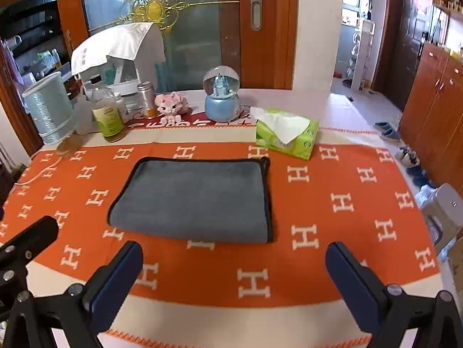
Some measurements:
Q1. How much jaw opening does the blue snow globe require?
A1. 9 cm.

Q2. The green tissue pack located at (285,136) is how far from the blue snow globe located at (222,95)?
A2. 23 cm.

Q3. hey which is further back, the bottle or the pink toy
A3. The pink toy.

